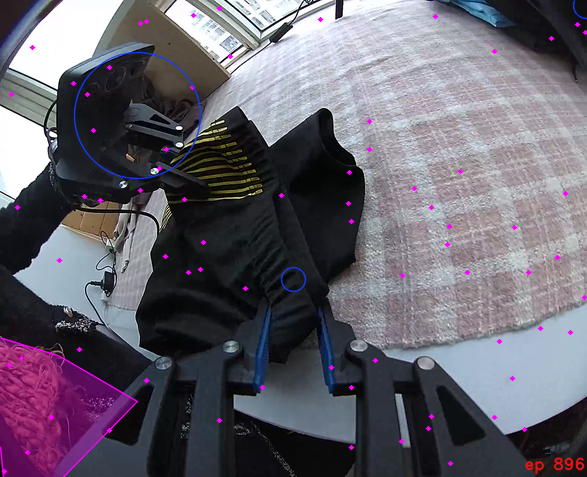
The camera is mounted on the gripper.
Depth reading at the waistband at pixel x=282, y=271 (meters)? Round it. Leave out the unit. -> 0.11
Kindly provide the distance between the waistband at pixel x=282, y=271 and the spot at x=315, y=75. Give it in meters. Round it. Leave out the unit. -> 0.24
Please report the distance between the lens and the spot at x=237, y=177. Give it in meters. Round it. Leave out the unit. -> 0.15
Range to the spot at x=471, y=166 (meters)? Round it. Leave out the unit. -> 0.10
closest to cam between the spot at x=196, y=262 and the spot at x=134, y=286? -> spot at x=196, y=262
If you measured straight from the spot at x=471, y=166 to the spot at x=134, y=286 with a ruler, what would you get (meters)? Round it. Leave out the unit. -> 0.54
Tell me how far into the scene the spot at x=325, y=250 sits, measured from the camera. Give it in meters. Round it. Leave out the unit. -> 0.13
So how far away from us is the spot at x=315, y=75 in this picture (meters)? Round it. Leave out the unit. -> 0.22
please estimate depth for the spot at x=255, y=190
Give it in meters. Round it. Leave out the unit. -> 0.15
